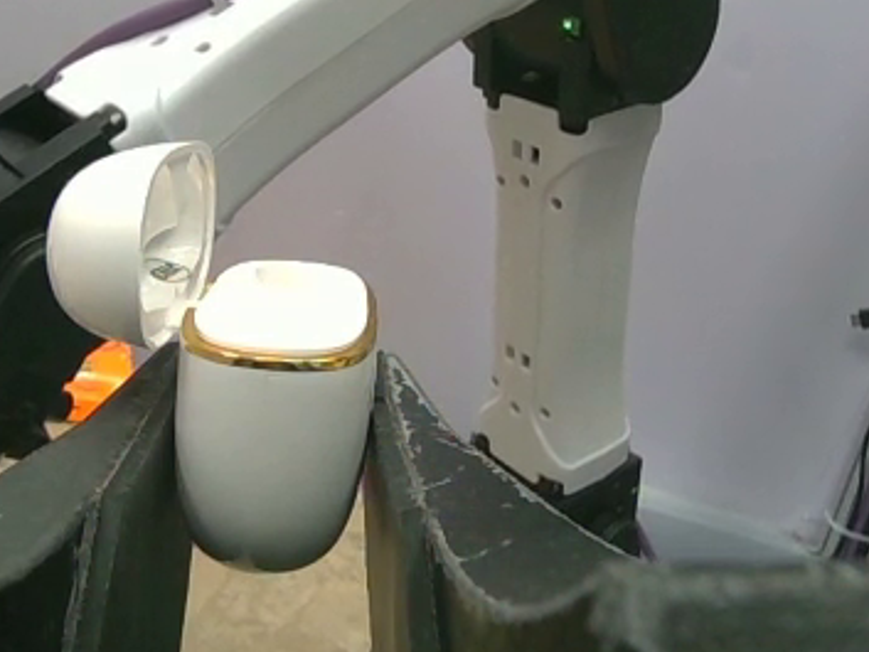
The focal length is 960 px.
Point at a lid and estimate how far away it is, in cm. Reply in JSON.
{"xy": [129, 247], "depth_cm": 12.8}
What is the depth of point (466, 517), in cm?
8.3
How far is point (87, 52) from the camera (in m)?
0.326
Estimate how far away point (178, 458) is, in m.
0.111
